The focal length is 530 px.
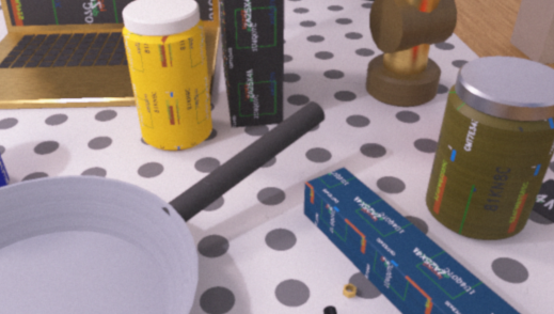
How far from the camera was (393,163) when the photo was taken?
0.538 metres

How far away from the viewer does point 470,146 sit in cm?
40.5

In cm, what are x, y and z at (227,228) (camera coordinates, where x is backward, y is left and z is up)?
(-46.2, 4.4, -6.3)

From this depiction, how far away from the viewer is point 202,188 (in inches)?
16.86

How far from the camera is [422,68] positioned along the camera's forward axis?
24.46 inches

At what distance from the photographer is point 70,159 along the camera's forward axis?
543 millimetres

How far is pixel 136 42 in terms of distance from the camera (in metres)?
0.482

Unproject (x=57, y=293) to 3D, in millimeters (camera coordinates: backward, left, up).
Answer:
(-396, 170, -105)

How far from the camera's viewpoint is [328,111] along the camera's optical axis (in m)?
0.621

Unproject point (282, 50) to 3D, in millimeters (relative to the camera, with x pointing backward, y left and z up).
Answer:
(-546, -5, 110)

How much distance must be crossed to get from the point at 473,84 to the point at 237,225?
0.223 metres

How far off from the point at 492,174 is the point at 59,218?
14.06 inches

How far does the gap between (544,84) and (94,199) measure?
36.7 cm

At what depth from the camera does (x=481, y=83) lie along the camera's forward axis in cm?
39.6

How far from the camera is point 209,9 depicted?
78.8cm
